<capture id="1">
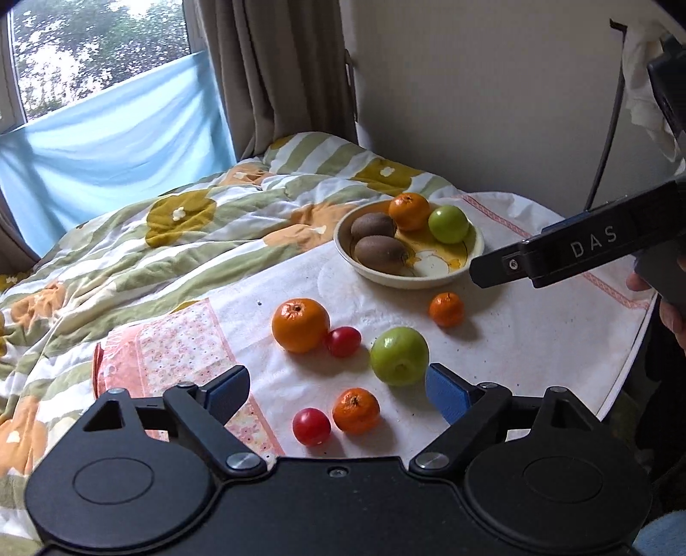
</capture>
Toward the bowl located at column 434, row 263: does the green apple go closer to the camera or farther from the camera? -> farther
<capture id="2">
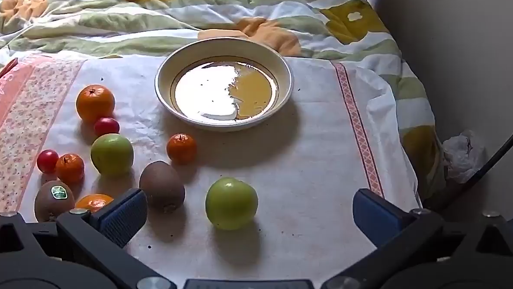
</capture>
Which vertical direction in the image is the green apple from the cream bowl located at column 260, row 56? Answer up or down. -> down
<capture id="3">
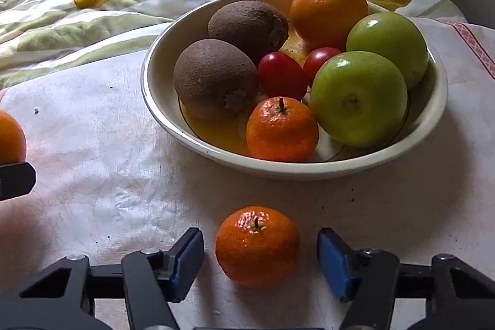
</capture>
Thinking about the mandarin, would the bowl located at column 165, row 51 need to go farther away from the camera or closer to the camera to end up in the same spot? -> closer
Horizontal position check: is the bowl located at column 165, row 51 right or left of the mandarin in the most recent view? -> left
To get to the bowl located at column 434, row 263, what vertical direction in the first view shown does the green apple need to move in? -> up
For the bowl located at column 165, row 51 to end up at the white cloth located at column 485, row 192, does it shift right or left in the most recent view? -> right
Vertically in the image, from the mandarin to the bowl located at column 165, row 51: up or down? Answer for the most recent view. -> up
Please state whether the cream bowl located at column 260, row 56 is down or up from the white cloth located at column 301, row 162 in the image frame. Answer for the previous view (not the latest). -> up
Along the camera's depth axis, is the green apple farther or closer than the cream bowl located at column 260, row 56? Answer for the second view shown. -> closer
